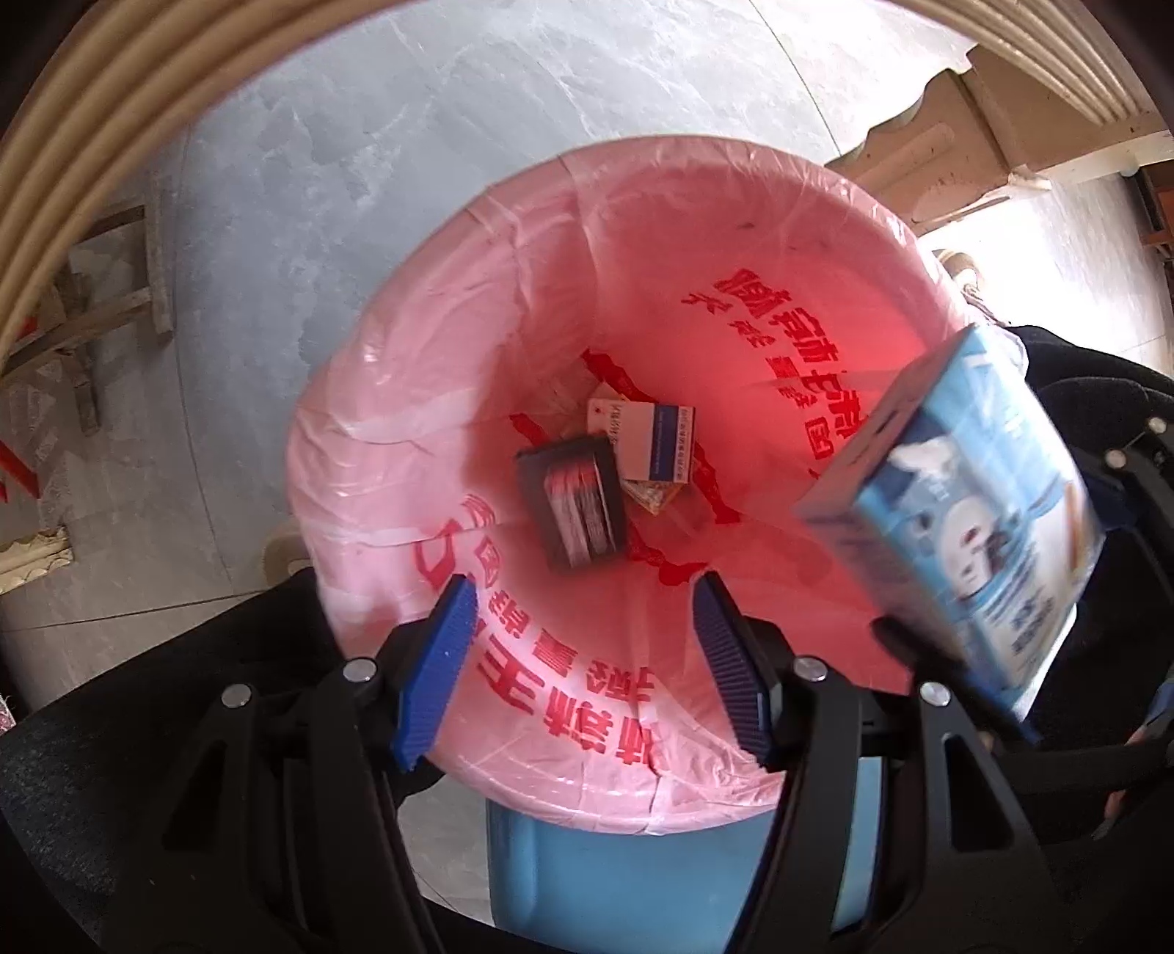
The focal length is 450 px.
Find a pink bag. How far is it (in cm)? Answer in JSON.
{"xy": [412, 412], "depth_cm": 14.0}
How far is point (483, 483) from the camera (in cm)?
23.2
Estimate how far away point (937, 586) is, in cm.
7.1
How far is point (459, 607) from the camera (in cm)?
10.5
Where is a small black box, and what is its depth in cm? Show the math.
Pixel: (573, 511)
Endpoints: (559, 439), (587, 567)
Size in pixels = √((587 - 559)² + (567 - 439)²) = 131 px
Real size ≈ 9.2 cm
Distance from the camera = focal length · real size / size in pixels = 450 · 9.2 / 131 = 31.6 cm
